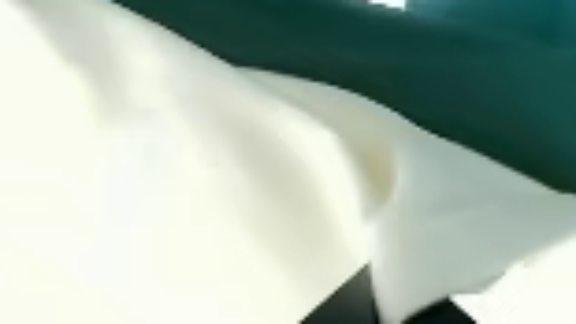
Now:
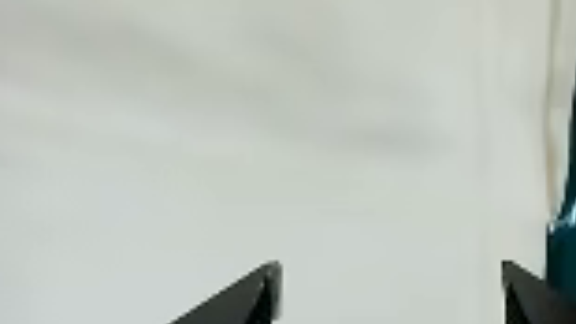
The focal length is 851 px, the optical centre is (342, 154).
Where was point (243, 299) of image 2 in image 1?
on the gripper
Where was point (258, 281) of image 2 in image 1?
on the gripper
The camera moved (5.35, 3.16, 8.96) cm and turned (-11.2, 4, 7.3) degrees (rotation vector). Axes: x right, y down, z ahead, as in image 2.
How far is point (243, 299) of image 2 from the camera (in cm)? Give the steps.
In image 1: it moves with the camera, so can't triangulate
Estimated depth ≈ 14.6 cm
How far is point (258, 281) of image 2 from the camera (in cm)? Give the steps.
In image 1: it moves with the camera, so can't triangulate
Estimated depth ≈ 15.7 cm
